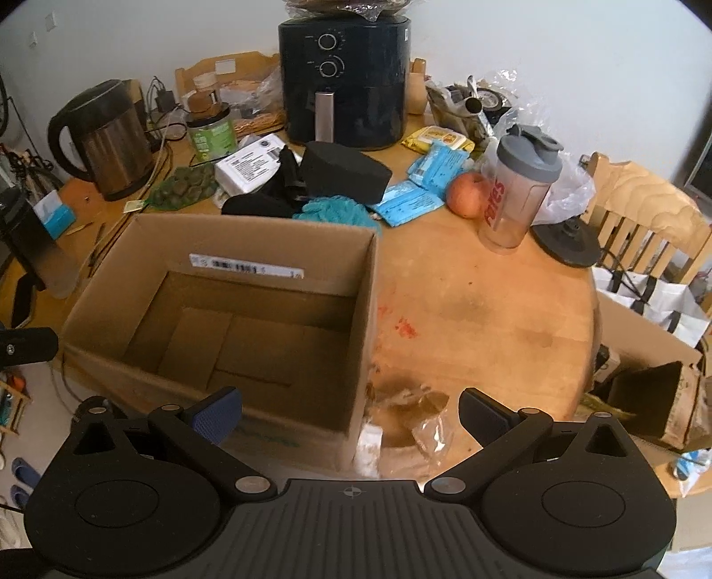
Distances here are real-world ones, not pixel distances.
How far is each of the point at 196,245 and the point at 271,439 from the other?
0.658 feet

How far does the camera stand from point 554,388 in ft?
1.129

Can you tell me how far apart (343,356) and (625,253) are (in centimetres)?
65.5

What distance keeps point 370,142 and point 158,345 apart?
512mm

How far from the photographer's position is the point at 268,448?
22.5 centimetres

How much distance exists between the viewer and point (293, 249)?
281 mm

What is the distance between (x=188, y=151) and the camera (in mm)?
652

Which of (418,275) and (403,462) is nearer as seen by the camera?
(403,462)

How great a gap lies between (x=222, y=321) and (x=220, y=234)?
137mm

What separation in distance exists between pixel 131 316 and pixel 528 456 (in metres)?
0.348

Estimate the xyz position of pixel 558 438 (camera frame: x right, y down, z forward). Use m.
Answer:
(0.062, 0.039, 0.081)

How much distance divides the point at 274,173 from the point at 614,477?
55.5 centimetres

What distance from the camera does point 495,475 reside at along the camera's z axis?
6.4 centimetres

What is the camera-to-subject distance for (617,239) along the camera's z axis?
20.87 inches

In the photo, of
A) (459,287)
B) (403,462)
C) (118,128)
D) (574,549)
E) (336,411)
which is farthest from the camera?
(118,128)

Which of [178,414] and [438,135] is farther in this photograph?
[438,135]

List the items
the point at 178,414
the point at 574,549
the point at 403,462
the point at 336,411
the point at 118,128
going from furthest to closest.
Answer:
the point at 118,128 → the point at 336,411 → the point at 403,462 → the point at 178,414 → the point at 574,549

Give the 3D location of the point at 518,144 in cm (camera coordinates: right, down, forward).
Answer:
(20.2, -19.9, 33.3)

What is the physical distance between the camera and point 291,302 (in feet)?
1.133

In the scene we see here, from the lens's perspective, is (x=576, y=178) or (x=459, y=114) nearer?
(x=576, y=178)

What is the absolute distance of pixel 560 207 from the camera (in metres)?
0.404

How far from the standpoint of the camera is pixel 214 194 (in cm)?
53.9

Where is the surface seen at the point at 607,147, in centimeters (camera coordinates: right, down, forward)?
(77.3, -48.7, 69.6)
